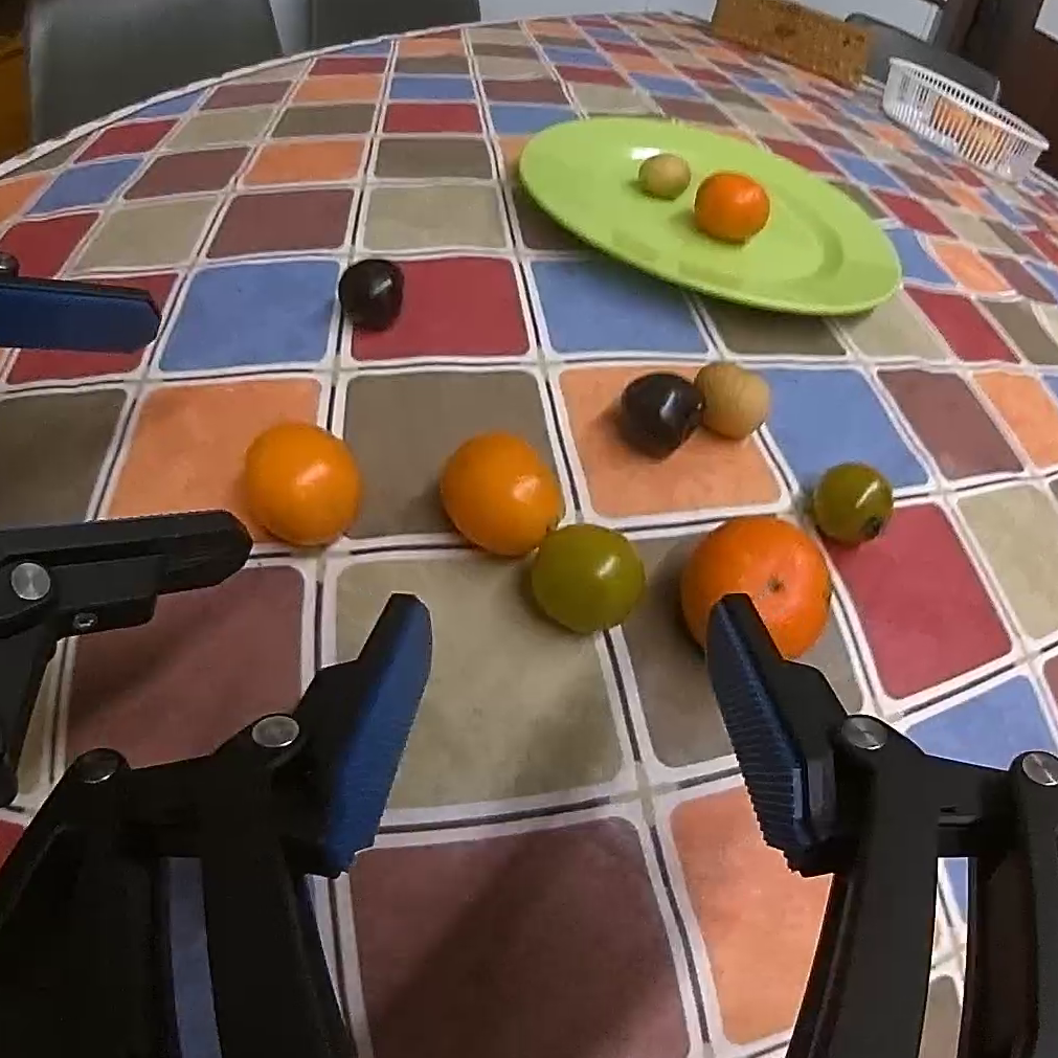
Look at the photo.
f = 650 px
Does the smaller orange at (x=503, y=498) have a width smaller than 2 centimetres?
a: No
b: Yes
a
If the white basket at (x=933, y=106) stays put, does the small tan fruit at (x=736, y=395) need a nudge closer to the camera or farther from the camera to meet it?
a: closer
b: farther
b
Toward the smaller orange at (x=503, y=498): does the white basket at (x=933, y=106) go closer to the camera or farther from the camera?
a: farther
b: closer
b
